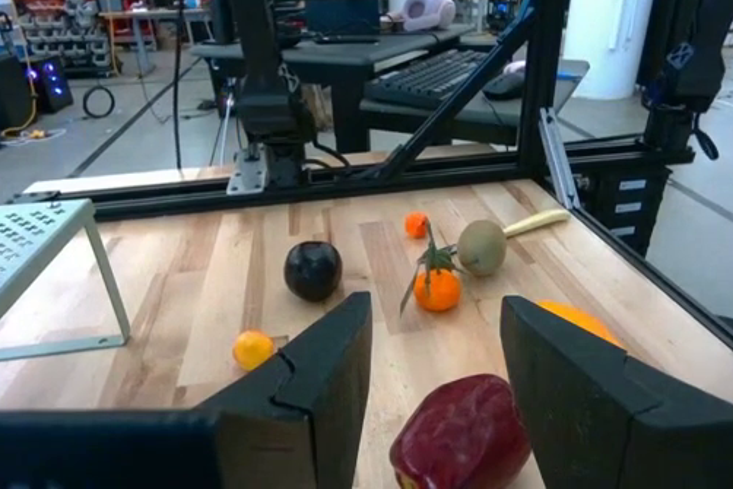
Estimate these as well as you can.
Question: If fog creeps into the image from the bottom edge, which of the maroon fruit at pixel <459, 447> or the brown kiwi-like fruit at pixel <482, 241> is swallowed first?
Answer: the maroon fruit

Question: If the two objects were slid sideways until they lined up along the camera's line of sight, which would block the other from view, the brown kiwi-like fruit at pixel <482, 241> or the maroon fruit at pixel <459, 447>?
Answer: the maroon fruit

